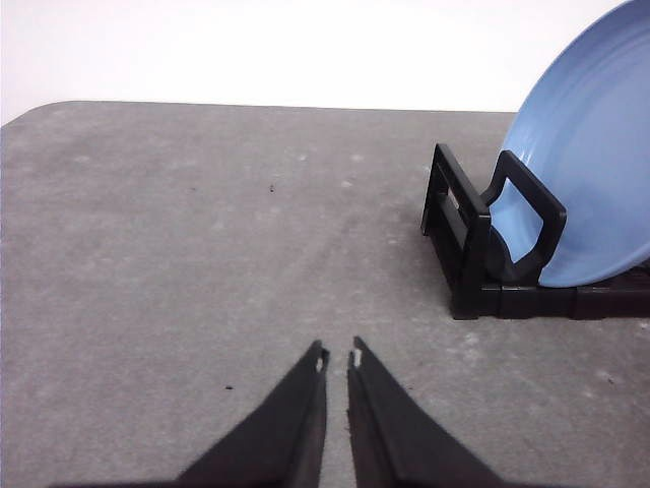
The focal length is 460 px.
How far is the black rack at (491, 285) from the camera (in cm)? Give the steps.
True span ≈ 9.3 cm
Edge pixels: (535, 177), (535, 315)
Span in pixels = 315 − 177 = 138 px
Distance from the camera = focal length × true span / span in pixels = 460 × 9.3 / 138 = 31.0 cm
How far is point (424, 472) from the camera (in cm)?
7.0
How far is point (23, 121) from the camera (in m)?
0.606
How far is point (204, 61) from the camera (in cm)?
67.0
